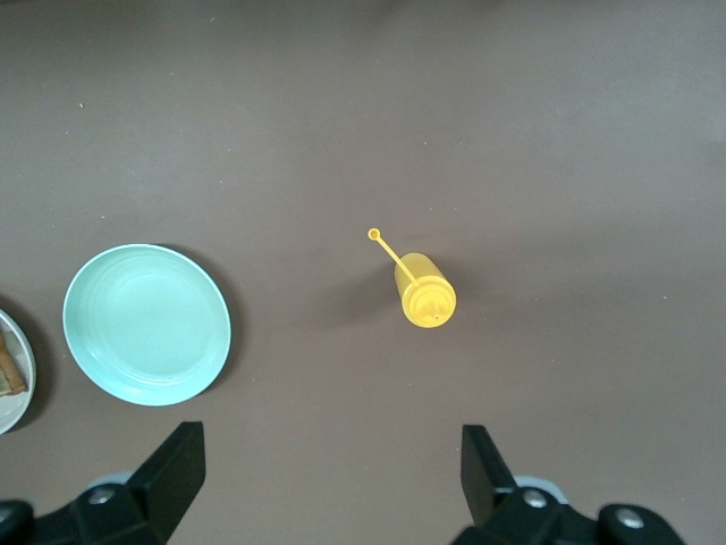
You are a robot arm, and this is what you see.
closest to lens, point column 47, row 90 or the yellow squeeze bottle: The yellow squeeze bottle
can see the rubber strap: No
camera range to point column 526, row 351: 53.9 centimetres
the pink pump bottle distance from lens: No pink pump bottle in this image
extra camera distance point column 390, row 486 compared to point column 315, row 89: 9.3 centimetres
